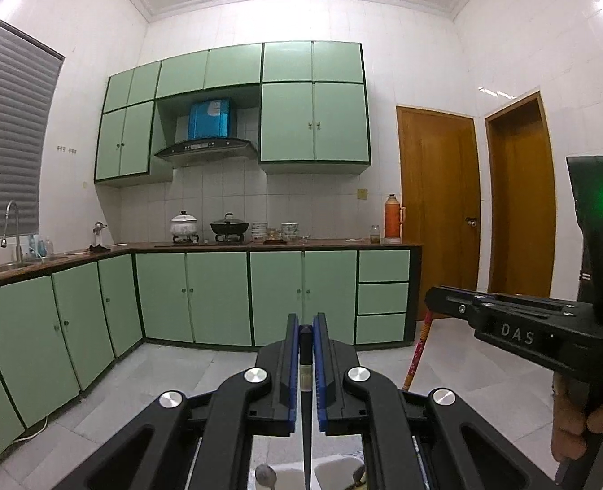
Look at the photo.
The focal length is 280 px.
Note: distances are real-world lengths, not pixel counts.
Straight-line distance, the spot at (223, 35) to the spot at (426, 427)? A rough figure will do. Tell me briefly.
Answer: Close to 319 cm.
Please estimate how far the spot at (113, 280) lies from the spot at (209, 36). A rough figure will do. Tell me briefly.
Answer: Looks like 253 cm.
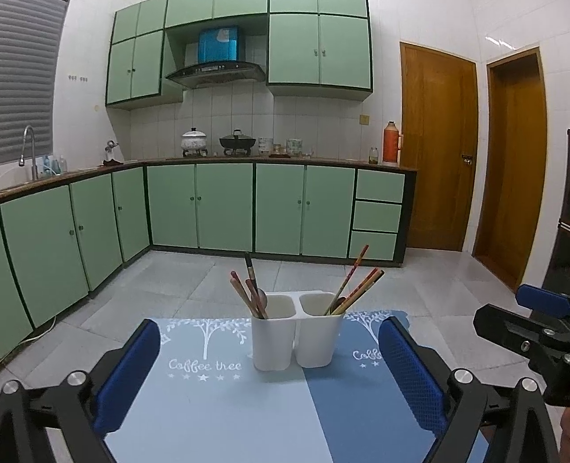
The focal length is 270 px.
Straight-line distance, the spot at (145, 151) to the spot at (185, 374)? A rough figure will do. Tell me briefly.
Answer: Close to 270 cm.
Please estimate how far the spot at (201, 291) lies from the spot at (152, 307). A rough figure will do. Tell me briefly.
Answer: Looks like 34 cm.
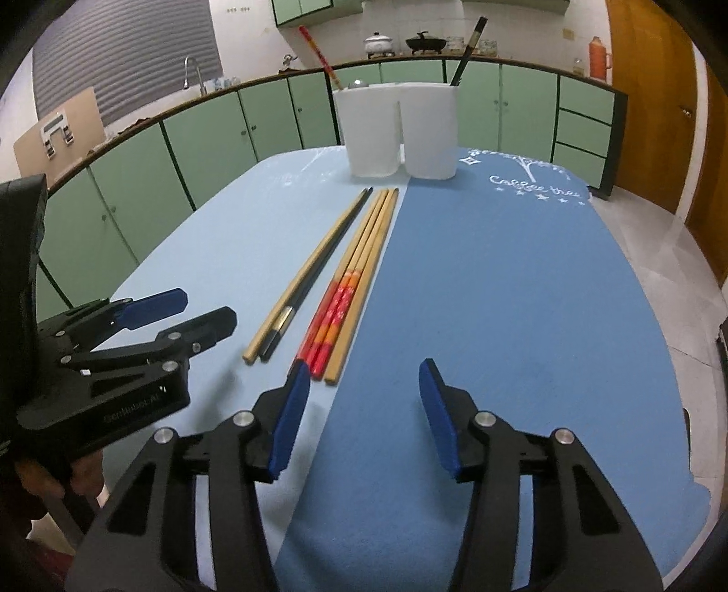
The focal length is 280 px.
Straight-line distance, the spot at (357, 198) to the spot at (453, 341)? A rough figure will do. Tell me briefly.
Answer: Close to 21 cm.
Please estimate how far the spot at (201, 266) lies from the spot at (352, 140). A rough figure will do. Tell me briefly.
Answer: Looks like 24 cm.
